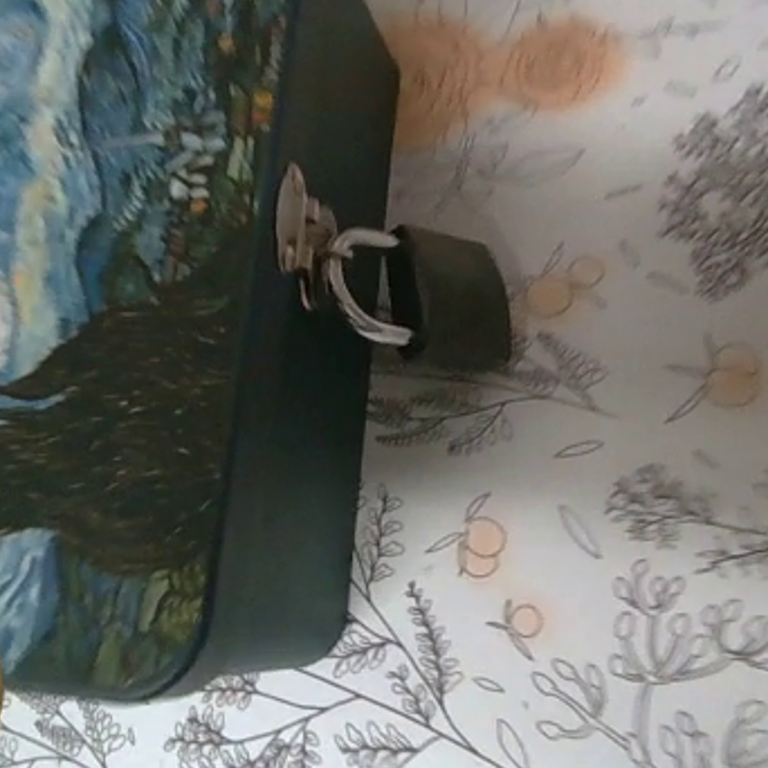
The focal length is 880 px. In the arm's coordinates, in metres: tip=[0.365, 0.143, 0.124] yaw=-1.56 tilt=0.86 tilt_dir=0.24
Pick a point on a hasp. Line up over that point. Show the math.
Hasp: at (308, 243)
Where the gripper would land: (561, 653)
Gap right in the picture ≈ -0.037 m
Gap up in the picture ≈ 0.076 m
Picture right, in the arm's axes = (cos(yaw), sin(yaw)) = (cos(-1.56), sin(-1.56)) = (0.011, -1.000)
Picture up, in the arm's axes = (-sin(yaw), cos(yaw)) = (1.000, 0.011)
Move = gap right × picture right + gap up × picture up = -0.037 × (0.011, -1.000) + 0.076 × (1.000, 0.011) = (0.076, 0.038) m
Goal = tip + move = (0.365, 0.143) + (0.076, 0.038) = (0.441, 0.181) m
Distance to move = √(0.076² + 0.038²) = 0.085 m
Lined up before the move (within 0.02 m)? 0.085 ≥ 0.02, so no
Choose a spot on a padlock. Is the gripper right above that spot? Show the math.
Padlock: at (450, 293)
Where the gripper would land: (561, 653)
Gap right in the picture ≈ -0.015 m
Gap up in the picture ≈ 0.075 m
Picture right, in the arm's axes = (cos(yaw), sin(yaw)) = (cos(-1.56), sin(-1.56)) = (0.011, -1.000)
Picture up, in the arm's axes = (-sin(yaw), cos(yaw)) = (1.000, 0.011)
Move = gap right × picture right + gap up × picture up = -0.015 × (0.011, -1.000) + 0.075 × (1.000, 0.011) = (0.075, 0.016) m
Goal = tip + move = (0.365, 0.143) + (0.075, 0.016) = (0.440, 0.159) m
Distance to move = √(0.075² + 0.016²) = 0.077 m
Lined up (within 0.02 m)? 0.077 ≥ 0.02, so no
